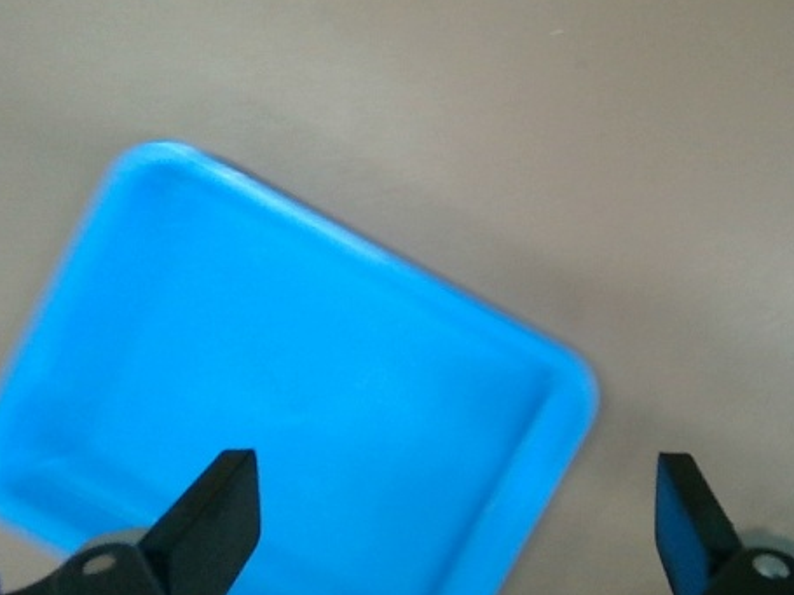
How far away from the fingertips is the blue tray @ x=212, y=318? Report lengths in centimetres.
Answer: 33.3 centimetres
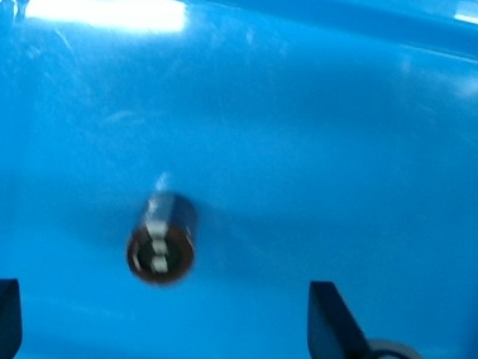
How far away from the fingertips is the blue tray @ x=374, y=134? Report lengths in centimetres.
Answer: 13.7 centimetres
